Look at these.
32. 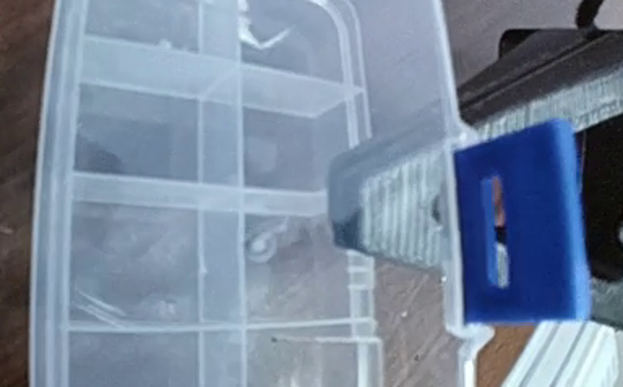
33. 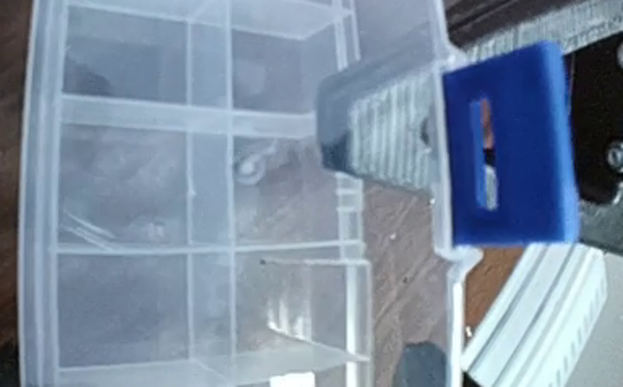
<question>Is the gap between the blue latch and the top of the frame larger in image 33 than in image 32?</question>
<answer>no</answer>
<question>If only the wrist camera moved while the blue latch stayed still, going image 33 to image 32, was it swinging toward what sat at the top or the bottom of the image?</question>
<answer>the top</answer>
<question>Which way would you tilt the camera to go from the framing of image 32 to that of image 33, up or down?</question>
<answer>down</answer>
